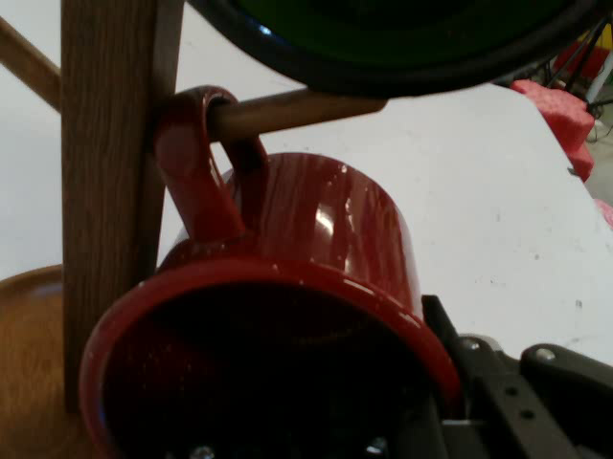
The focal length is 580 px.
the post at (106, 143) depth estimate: 5.8 inches
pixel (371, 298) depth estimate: 4.7 inches
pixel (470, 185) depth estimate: 19.3 inches
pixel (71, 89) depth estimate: 5.5 inches
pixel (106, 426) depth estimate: 5.6 inches
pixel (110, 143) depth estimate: 5.8 inches
